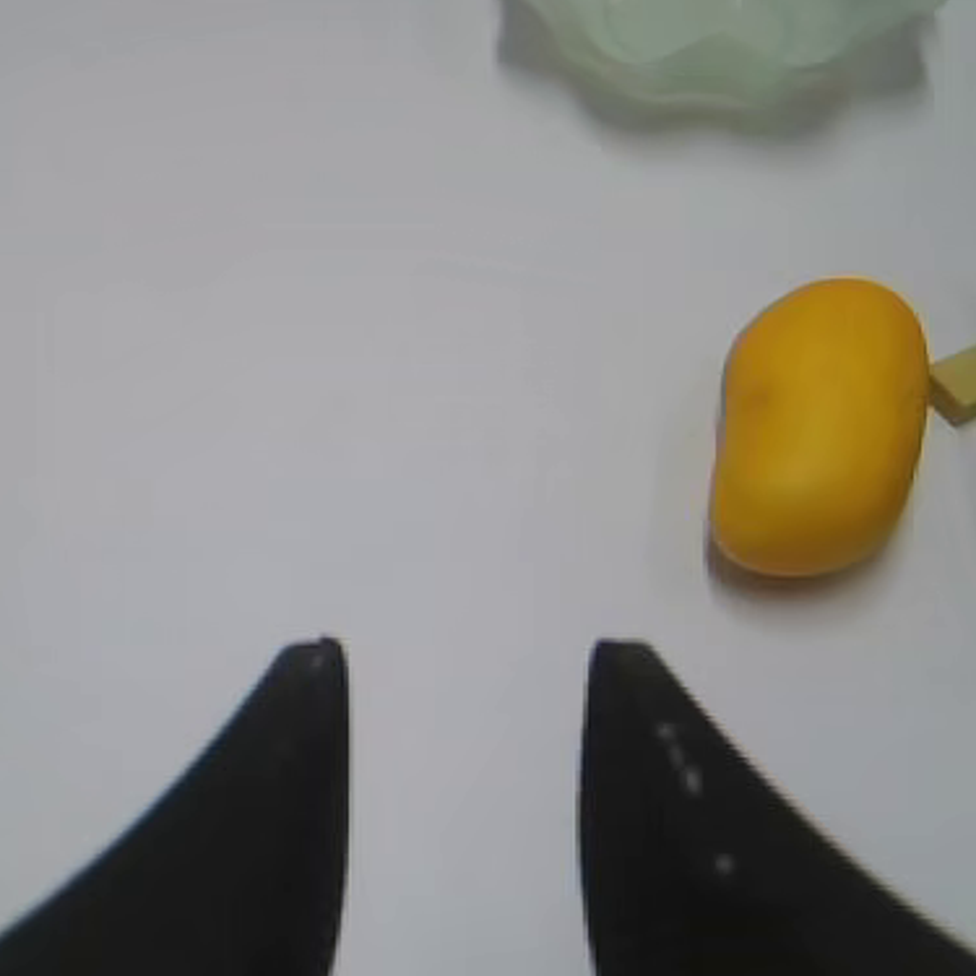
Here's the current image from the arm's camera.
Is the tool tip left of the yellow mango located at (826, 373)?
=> Yep
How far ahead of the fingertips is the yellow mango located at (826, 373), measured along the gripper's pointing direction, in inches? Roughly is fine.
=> 11 in
